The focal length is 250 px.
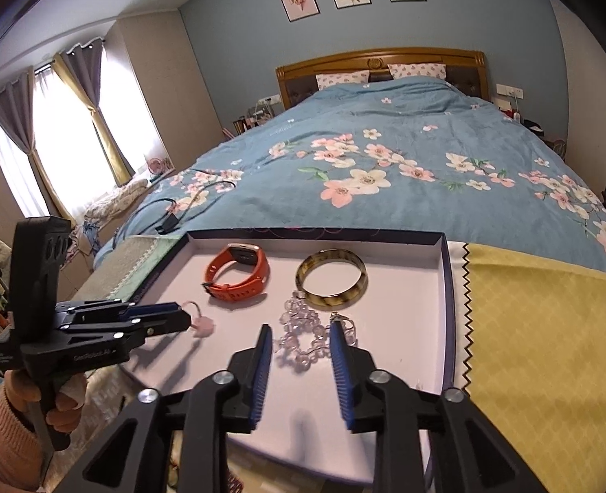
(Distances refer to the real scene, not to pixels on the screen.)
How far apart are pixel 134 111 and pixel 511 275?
292.7 centimetres

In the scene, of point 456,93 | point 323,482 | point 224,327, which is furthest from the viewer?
point 456,93

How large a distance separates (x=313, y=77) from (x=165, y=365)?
228.1 centimetres

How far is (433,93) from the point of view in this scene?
122.1cm

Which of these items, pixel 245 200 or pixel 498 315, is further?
pixel 245 200

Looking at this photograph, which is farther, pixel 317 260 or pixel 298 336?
pixel 317 260

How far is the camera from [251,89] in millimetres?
2218

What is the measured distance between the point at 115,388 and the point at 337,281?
249 millimetres

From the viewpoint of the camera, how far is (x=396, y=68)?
4.750 ft

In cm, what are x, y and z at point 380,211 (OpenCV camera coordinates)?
(12.9, -6.0, 40.5)

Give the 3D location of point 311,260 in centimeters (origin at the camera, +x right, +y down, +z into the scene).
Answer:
(0.8, 1.3, 23.4)

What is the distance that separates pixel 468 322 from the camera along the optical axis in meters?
0.150

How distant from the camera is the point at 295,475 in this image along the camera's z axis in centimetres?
10.1

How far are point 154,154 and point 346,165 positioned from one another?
8.067 ft

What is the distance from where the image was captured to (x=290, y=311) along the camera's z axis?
0.202 meters

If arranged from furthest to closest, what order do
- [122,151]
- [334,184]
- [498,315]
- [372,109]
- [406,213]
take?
[122,151], [372,109], [334,184], [406,213], [498,315]

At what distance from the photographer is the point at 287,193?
49.5 centimetres

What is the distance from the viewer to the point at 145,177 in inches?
84.67

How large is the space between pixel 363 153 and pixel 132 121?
254.2cm

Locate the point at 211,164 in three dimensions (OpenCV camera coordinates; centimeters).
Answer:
(-42.4, -38.7, 107.2)

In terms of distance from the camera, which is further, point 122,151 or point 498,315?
point 122,151

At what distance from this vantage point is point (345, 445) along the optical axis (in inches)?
4.36

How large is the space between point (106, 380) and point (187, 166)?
8.489 ft
